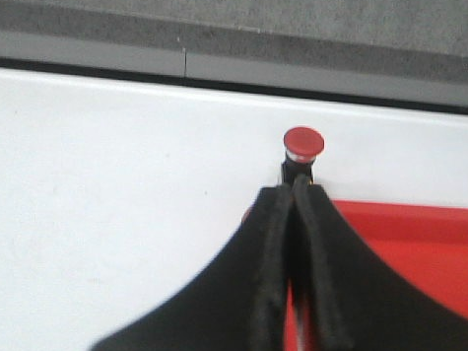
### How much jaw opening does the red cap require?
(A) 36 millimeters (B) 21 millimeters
(A)

